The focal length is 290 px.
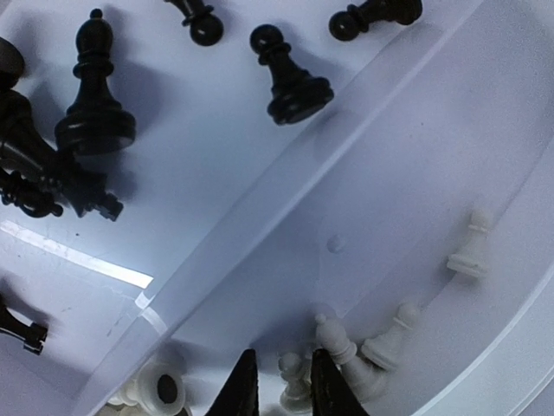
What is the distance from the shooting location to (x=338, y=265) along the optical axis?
0.287ft

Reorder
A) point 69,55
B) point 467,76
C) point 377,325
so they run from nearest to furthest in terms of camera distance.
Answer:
1. point 69,55
2. point 467,76
3. point 377,325

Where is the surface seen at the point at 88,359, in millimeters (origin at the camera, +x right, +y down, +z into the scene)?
(-72, 57, 83)

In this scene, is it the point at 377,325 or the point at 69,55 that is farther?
the point at 377,325

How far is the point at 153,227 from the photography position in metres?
0.074

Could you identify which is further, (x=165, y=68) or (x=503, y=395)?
(x=503, y=395)

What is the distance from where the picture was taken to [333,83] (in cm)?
7.1

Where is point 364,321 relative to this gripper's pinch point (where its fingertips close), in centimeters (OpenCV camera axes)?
(2.8, -1.3, 0.4)

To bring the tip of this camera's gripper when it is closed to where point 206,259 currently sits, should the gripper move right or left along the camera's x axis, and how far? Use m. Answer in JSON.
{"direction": "left", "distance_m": 0.022}

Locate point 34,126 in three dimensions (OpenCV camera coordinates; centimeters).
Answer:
(-6.9, -2.2, 5.9)

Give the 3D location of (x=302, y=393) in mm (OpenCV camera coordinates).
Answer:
(7, 65, 87)

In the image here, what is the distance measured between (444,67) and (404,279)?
7.2 centimetres

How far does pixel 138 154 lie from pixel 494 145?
116mm

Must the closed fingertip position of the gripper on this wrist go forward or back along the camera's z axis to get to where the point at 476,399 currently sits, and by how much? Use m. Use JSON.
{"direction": "forward", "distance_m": 0.020}

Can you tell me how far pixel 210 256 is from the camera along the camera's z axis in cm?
7.5

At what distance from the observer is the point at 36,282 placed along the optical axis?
0.235ft

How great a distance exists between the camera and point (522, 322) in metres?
0.120

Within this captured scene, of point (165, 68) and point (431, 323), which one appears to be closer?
point (165, 68)

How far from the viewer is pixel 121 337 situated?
3.21 inches

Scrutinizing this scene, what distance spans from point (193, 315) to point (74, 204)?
0.157 feet

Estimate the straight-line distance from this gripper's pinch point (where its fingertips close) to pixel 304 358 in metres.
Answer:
0.007

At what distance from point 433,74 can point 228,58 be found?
0.196 ft

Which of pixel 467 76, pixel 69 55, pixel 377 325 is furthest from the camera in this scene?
pixel 377 325

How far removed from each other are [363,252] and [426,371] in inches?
1.98

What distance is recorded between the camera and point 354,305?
9.3 cm

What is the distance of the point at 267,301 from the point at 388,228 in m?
0.043

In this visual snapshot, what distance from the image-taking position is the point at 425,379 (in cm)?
8.1
